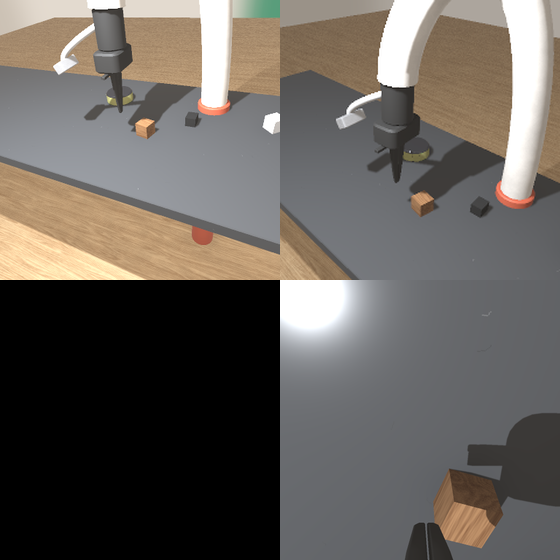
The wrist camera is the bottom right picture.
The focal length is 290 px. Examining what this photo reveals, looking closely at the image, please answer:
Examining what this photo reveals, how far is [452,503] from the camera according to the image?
194mm

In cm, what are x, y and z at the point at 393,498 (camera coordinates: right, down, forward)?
(-2.2, 6.4, 23.8)

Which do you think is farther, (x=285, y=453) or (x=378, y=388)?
(x=285, y=453)

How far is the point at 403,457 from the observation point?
0.720 feet

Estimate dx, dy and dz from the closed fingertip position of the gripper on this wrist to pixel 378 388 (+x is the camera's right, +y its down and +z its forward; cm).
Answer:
(-3.1, -7.3, 5.0)

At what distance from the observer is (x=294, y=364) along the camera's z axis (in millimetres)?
185

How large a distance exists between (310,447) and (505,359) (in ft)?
0.49

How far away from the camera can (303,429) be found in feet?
0.68

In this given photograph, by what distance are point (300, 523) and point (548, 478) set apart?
212mm

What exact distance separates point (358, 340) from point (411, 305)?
0.04 m

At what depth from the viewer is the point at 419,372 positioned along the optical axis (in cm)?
18.8

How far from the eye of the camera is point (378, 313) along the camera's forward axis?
6.73 inches

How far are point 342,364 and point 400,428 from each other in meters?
0.06

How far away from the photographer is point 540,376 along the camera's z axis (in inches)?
7.50

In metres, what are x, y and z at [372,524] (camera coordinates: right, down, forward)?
(-0.042, 0.092, 0.253)

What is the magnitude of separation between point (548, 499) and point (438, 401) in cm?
12.7

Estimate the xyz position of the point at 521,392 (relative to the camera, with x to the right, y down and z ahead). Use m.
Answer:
(0.067, -0.018, 0.196)

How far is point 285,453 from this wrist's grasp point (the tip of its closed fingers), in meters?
0.13

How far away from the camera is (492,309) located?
0.17 m

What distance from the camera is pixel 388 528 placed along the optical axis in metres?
0.26

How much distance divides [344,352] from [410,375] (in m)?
0.04
